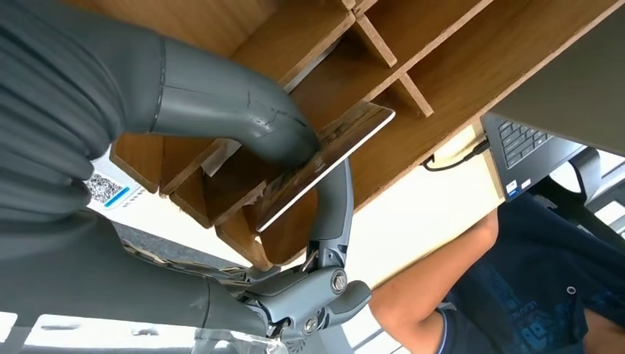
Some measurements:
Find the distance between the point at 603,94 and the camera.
Roughly 20.0 centimetres.

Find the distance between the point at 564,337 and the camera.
Roughly 47.5 centimetres.

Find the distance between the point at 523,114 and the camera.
Roughly 24.8 centimetres.

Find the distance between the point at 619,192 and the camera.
Roughly 230.4 centimetres.

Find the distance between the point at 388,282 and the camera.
Roughly 50.6 centimetres.

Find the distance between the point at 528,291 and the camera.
Roughly 51.8 centimetres.

